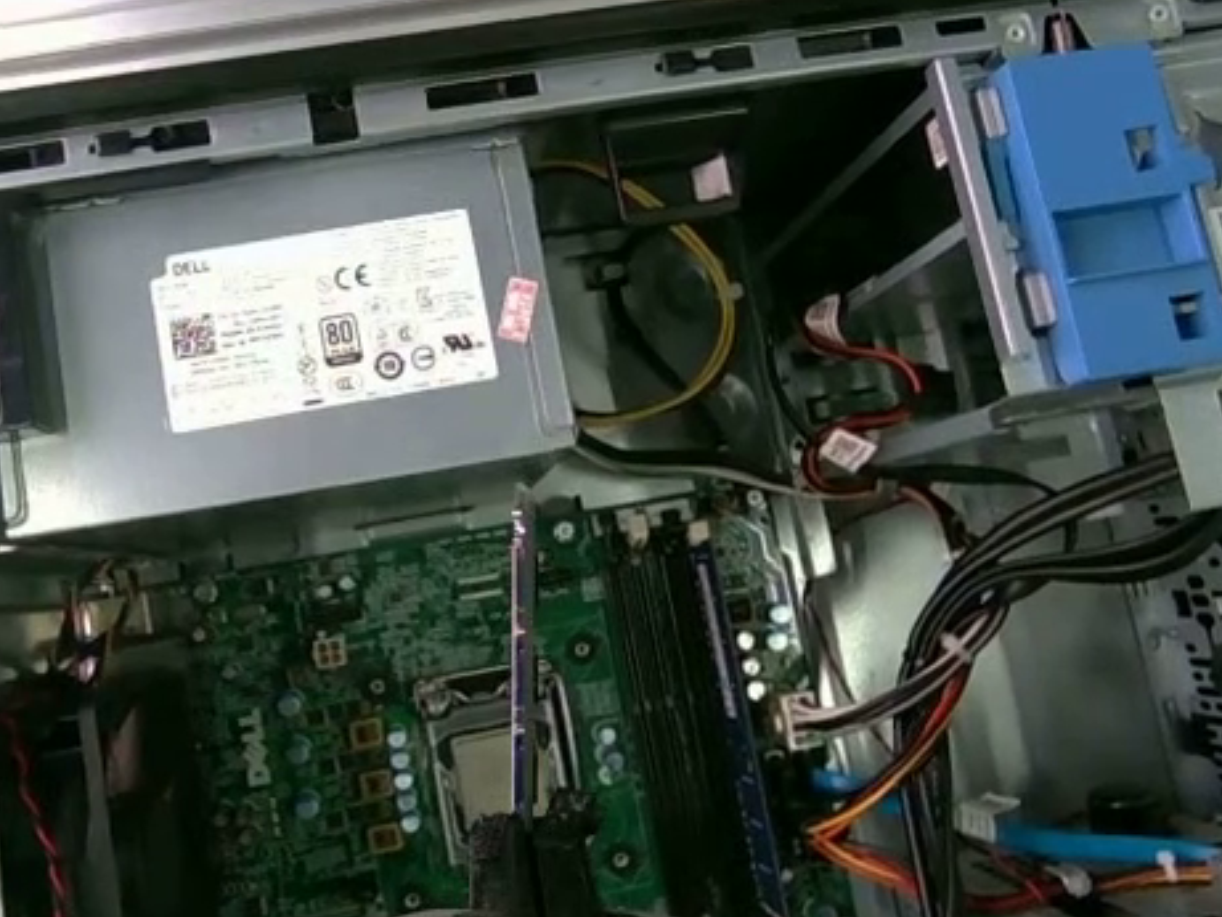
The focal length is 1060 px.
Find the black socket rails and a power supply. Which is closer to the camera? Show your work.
Black socket rails: pixel (661, 645), depth ≈ 37.7 cm
Power supply: pixel (287, 340), depth ≈ 24.8 cm
Comparison: 24.8 < 37.7
Closer: power supply
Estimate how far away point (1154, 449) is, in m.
0.381
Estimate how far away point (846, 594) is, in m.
0.403
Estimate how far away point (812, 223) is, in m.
0.361
